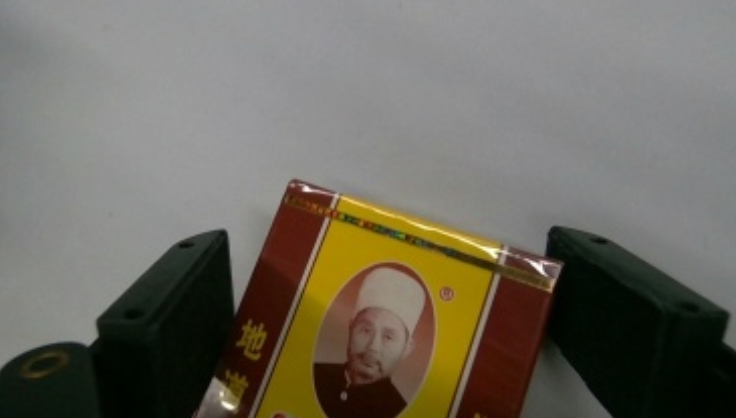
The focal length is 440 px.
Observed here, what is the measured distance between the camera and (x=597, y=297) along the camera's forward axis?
75 millimetres

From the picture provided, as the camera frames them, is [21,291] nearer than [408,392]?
No

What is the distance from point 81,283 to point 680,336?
5.59 inches

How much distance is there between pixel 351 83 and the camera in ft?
0.423

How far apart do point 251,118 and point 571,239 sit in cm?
9.3

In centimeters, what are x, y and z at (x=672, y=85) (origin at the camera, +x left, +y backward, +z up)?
(-7.9, -11.7, 3.2)

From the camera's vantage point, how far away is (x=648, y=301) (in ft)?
0.212

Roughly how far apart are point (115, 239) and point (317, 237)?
80 mm

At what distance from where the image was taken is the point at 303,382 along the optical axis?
0.077 metres

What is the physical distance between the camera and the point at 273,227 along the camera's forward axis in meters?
0.082

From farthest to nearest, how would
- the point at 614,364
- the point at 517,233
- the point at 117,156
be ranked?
the point at 117,156 → the point at 517,233 → the point at 614,364

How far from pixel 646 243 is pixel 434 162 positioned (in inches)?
2.16

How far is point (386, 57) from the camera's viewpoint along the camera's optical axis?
13.0 cm

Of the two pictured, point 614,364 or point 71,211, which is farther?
point 71,211

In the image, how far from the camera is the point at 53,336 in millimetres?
121

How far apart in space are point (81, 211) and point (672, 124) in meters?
0.167

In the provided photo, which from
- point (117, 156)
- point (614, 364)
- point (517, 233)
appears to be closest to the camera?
point (614, 364)

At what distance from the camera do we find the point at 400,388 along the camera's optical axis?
0.240 feet

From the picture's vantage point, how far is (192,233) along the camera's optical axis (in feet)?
0.406

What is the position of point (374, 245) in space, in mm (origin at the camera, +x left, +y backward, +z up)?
(-1, -82, -7)

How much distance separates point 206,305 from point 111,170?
0.264ft

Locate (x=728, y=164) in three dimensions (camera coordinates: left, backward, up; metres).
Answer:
(-0.088, -0.110, 0.011)
